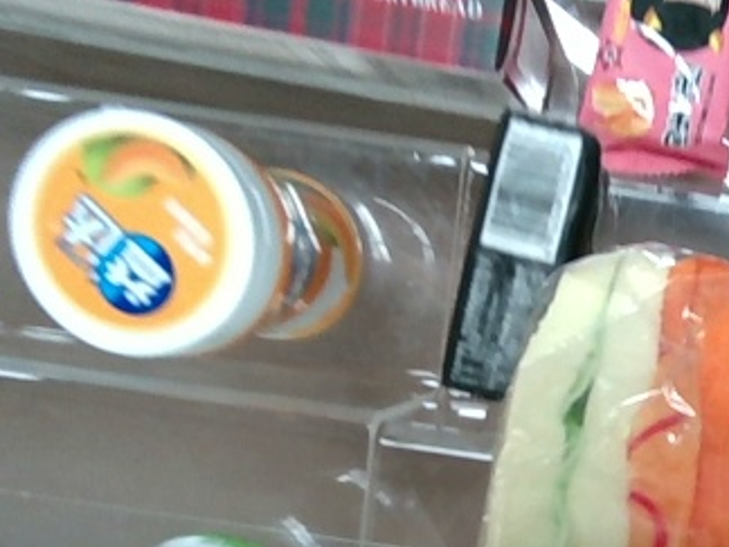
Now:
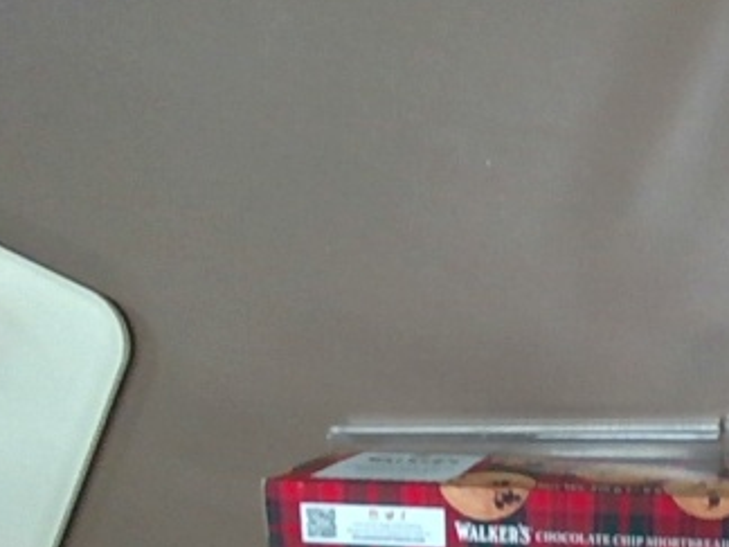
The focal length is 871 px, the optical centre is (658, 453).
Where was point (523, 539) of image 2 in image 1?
out of view
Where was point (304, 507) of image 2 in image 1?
out of view
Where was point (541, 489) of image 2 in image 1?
out of view
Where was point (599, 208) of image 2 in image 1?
out of view
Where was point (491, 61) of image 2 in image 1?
out of view
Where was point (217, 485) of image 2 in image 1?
out of view
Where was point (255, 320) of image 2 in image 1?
out of view
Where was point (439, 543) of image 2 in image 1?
out of view
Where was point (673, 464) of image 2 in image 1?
hidden
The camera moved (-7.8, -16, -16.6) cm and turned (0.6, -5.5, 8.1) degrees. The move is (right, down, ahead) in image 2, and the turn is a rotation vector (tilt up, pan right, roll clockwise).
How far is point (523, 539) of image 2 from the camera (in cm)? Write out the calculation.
In image 1: out of view, so can't triangulate
Depth: about 42.2 cm
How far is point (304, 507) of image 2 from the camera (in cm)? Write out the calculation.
In image 1: out of view, so can't triangulate
Depth: about 42.7 cm
